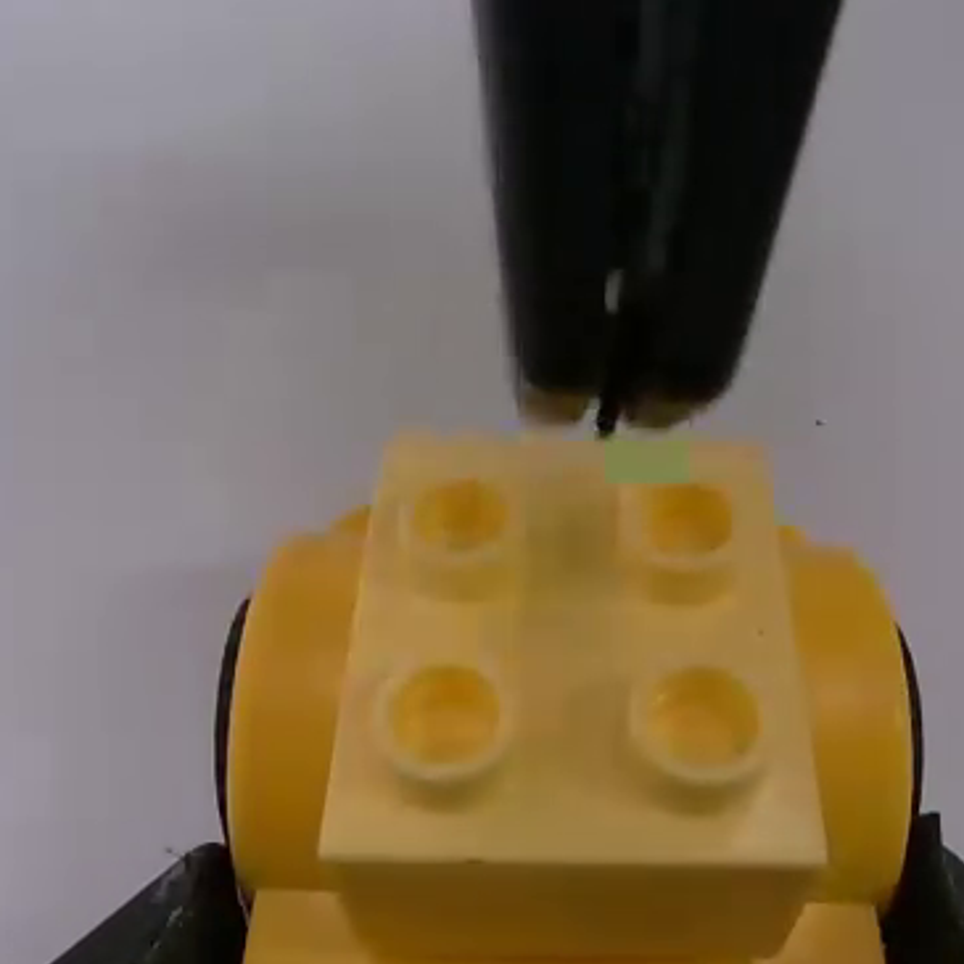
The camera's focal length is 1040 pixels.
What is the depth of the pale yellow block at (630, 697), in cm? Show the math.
Physical size ~ 3.1 cm
Edges: (344, 697), (804, 697)
Size in the image = 804 - 344 = 460 px
Distance = focal length * physical size / size in the image = 1040 * 3.1 / 460 = 7.0 cm
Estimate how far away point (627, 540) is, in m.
0.077
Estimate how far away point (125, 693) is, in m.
0.118
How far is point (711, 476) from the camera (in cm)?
8.1
